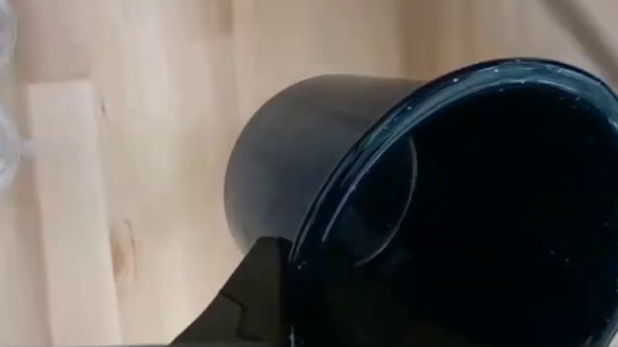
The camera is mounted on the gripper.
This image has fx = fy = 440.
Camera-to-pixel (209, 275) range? roughly 0.284 meters
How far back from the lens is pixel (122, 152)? roughly 0.270 meters
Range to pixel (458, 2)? roughly 0.311 meters
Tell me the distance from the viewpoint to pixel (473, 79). roughly 0.098 meters
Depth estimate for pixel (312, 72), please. roughly 0.291 meters
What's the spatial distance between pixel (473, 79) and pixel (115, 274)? roughly 0.254 meters
